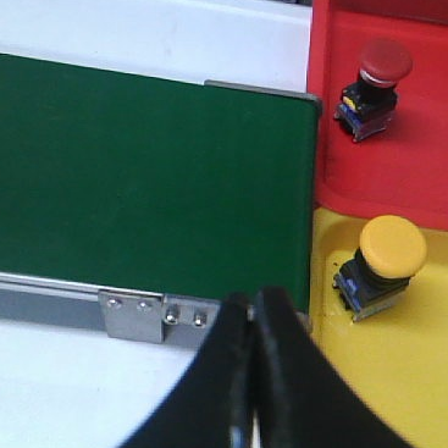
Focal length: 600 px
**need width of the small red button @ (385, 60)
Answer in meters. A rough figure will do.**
Maybe 0.03 meters.

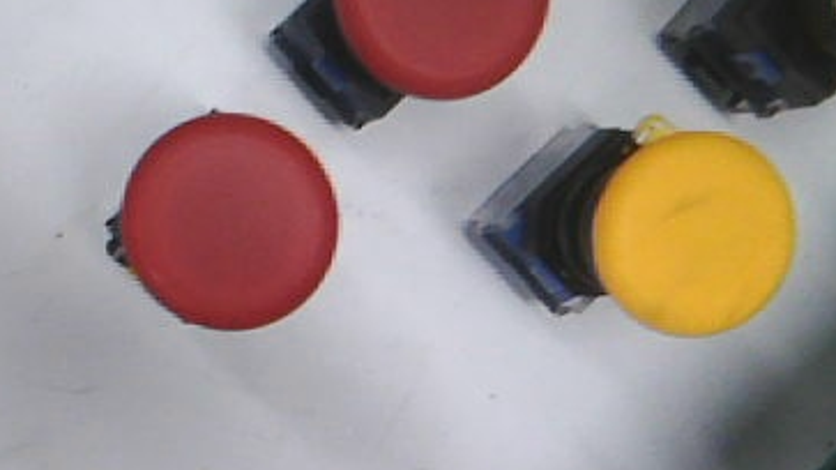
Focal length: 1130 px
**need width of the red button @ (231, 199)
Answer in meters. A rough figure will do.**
Maybe 0.04 meters.

